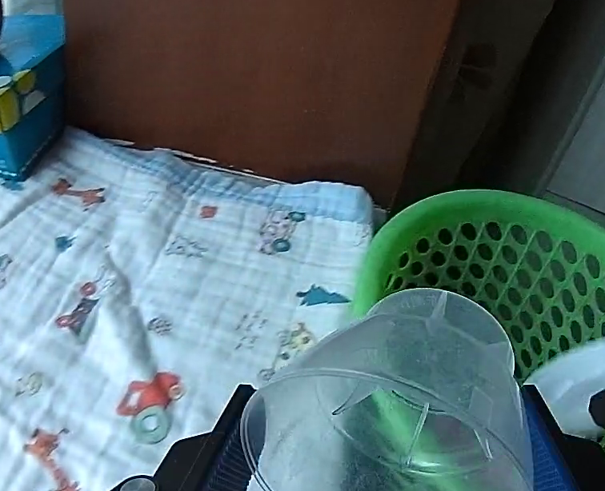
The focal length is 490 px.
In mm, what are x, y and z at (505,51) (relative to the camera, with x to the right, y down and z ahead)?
(256, -259, 571)

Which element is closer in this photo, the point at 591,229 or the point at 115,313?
the point at 115,313

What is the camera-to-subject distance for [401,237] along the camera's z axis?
0.970 ft

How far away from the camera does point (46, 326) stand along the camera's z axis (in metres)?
0.28

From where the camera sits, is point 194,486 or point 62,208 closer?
point 194,486

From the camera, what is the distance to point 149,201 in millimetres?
359

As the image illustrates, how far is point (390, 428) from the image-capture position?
0.436 ft

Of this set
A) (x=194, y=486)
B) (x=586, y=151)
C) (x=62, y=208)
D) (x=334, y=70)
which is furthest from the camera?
(x=586, y=151)

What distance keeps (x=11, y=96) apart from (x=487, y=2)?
53.3 centimetres

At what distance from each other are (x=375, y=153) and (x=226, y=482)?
30.5 cm

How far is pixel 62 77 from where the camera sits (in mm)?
377

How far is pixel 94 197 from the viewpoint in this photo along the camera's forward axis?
0.36 metres

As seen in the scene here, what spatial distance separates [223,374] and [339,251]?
0.12m

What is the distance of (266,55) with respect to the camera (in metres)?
0.33

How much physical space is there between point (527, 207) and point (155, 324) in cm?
27.7

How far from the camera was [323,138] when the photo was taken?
14.39 inches

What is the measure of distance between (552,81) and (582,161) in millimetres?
117

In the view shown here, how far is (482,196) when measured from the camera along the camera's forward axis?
34.0cm

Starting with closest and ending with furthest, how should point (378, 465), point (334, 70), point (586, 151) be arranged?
1. point (378, 465)
2. point (334, 70)
3. point (586, 151)

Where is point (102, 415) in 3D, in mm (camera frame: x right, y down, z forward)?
(-112, 90, 243)

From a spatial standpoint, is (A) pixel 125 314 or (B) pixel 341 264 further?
(B) pixel 341 264

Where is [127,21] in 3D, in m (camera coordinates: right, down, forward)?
(-0.139, -0.170, 0.334)

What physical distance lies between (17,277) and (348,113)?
263mm
